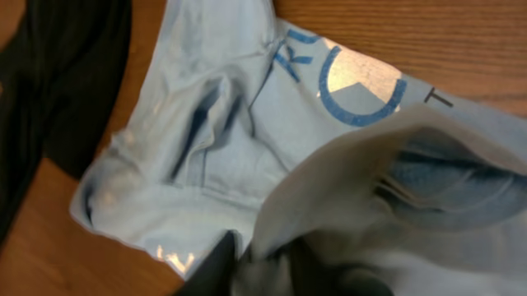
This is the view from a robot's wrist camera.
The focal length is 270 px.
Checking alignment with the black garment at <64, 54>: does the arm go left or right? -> Relative to the gripper, the black garment at <64, 54> is on the left.
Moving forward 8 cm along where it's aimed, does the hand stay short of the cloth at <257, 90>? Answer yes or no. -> yes
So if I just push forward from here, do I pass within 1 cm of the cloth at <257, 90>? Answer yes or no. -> no
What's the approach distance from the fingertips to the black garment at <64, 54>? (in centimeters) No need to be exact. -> The fingertips would draw even with the black garment at <64, 54> after a forward move of 29 cm.
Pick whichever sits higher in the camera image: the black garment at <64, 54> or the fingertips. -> In the camera image, the black garment at <64, 54> appears higher than the fingertips.
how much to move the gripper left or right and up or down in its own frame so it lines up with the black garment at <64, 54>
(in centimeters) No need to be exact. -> The alignment correction needed for the black garment at <64, 54> in the gripper's frame is 26 cm left and 4 cm up.
